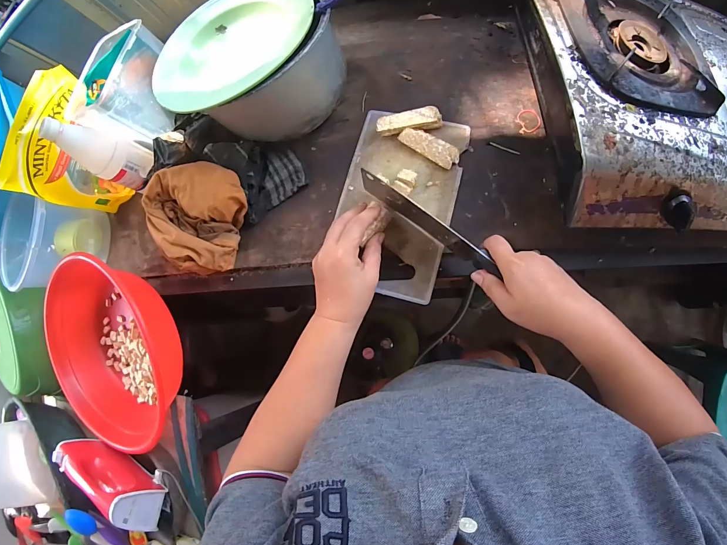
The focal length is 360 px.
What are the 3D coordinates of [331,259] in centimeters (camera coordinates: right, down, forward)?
(-3.2, -1.4, 36.8)

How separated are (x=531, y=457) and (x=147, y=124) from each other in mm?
623

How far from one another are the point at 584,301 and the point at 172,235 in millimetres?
485

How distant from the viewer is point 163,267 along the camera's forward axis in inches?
20.40

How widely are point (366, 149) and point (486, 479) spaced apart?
405 millimetres

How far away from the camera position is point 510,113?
1.389ft

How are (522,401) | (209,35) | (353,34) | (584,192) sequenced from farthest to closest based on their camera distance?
(353,34) → (209,35) → (584,192) → (522,401)

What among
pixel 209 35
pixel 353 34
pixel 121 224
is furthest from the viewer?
pixel 121 224

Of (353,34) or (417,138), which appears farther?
(353,34)

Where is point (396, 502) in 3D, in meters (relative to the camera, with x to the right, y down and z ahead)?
(0.018, 0.137, 0.183)

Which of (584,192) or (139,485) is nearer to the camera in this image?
(584,192)

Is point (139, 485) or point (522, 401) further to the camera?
point (139, 485)

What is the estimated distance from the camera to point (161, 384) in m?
0.41

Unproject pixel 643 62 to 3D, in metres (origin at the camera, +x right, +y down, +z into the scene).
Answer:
(0.338, -0.267, 0.283)

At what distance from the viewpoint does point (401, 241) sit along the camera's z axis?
434 mm

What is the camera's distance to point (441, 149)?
0.42 meters

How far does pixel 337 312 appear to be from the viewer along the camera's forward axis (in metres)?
0.37

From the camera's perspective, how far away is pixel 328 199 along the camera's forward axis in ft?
1.51

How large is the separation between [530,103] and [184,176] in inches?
18.73

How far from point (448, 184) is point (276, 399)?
12.54 inches

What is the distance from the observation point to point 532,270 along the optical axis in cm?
29.9

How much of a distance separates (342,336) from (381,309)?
0.72 m

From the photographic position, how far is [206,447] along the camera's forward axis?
56.3cm
